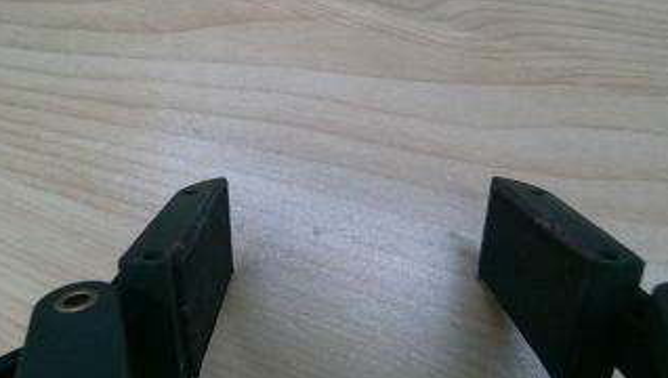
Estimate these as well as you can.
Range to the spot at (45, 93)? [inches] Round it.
The depth is 6 inches.
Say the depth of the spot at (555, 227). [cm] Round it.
The depth is 8 centimetres.
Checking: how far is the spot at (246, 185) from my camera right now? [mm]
Maybe 128 millimetres.
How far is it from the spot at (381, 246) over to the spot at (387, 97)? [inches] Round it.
Roughly 2 inches in a straight line.
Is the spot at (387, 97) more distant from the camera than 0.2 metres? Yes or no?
no
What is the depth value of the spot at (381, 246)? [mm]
It's roughly 120 millimetres from the lens.
